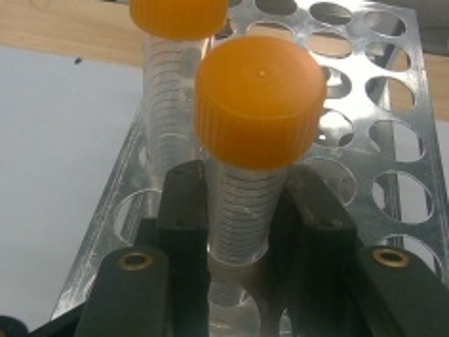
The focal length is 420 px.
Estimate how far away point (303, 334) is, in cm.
8.3
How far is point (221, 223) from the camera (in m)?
0.09
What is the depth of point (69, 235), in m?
0.19
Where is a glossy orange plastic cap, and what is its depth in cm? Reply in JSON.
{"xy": [261, 86], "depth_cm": 5.6}
